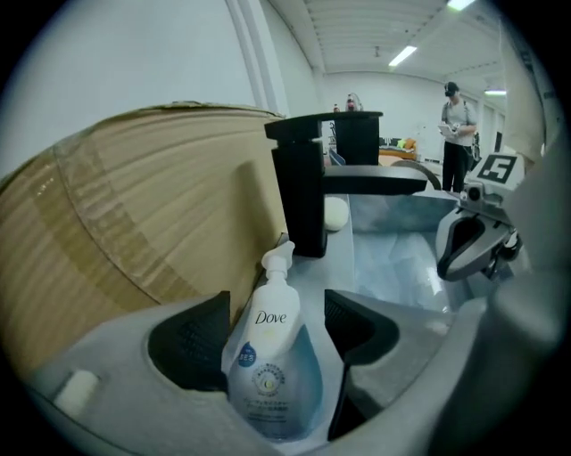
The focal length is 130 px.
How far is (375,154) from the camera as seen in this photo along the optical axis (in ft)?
3.345

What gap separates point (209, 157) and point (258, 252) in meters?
0.120

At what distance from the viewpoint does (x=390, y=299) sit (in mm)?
217

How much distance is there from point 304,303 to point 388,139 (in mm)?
4431

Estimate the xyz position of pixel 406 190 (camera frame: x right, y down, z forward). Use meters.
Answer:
(0.115, -0.034, 0.098)

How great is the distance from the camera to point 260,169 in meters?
0.164

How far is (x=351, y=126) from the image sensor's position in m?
0.943

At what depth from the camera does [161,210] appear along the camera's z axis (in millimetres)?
64

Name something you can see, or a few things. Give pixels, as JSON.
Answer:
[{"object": "bottle", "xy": [273, 356]}]

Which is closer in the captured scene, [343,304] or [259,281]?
[343,304]

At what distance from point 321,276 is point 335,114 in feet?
0.553

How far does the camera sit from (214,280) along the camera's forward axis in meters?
0.104

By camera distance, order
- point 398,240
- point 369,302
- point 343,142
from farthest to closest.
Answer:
point 343,142 > point 398,240 > point 369,302

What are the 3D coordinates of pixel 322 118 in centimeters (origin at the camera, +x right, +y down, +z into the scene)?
(3.0, -8.4, 8.6)

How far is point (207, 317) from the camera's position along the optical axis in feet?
0.188

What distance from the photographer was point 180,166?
7.3 cm

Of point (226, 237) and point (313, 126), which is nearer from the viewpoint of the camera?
point (313, 126)

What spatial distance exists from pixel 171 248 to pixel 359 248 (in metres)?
0.395
